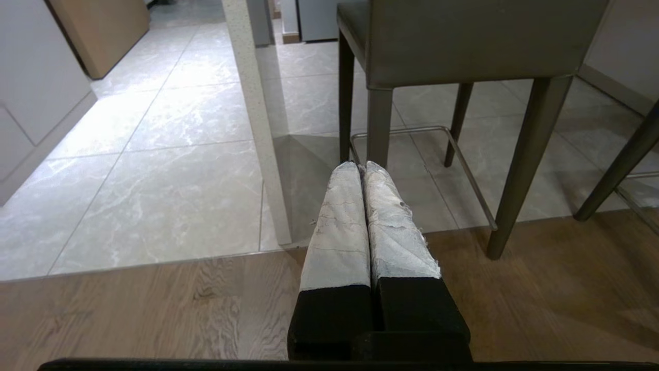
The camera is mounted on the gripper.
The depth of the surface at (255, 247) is 1.020m.
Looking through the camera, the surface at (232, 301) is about 0.897m away.
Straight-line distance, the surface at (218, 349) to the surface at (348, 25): 0.829m.
